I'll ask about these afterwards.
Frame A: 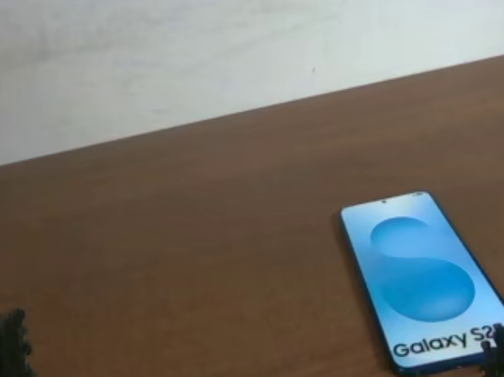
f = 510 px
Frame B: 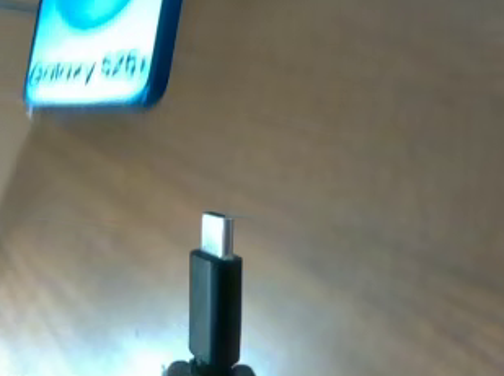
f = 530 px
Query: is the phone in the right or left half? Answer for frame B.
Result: Left.
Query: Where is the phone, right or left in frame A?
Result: Right.
